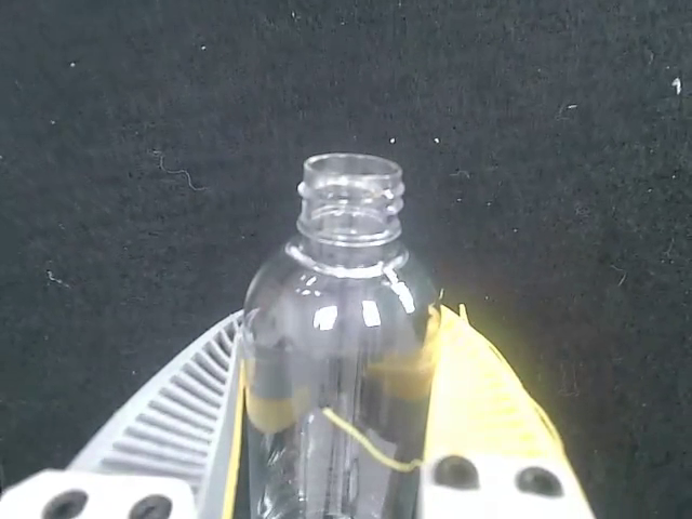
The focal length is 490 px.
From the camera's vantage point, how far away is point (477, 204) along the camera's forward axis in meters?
0.180

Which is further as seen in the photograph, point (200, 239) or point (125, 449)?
point (200, 239)

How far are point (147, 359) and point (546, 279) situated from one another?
0.502 feet

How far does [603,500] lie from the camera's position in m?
0.178

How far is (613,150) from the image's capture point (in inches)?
7.12

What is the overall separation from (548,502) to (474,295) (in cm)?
11.0

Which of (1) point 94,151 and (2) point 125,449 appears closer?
(2) point 125,449

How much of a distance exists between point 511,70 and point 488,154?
3.1 centimetres

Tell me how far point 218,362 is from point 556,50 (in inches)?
6.37

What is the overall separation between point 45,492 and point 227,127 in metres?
0.137

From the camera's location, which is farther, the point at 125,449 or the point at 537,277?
the point at 537,277

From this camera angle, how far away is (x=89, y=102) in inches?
7.16

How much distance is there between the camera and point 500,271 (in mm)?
181

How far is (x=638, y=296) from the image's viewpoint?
17.9 cm

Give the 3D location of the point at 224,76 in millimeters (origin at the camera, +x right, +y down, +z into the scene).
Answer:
(-40, -65, 180)

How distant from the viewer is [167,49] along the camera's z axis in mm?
181

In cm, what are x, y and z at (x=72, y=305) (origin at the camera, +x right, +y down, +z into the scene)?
(-10.0, 2.0, 18.9)

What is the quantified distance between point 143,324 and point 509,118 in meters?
0.157

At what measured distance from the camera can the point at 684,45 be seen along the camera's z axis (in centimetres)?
18.0

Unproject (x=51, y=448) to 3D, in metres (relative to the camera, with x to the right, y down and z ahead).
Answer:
(-0.115, 0.079, 0.201)

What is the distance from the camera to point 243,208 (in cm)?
18.2
